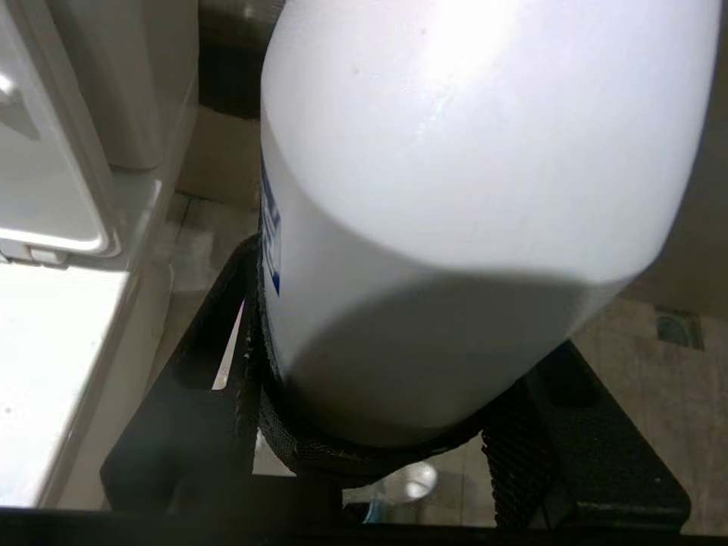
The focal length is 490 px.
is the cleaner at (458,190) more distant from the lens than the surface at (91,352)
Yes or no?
No.
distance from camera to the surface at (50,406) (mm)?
Somewhere near 337 millimetres.
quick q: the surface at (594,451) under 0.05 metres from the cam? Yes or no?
No.
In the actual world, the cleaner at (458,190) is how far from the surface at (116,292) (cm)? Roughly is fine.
Approximately 39 centimetres.
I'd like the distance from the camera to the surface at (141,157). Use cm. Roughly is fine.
Around 38 centimetres.
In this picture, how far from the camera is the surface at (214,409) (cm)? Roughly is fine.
It's roughly 7 centimetres from the lens.
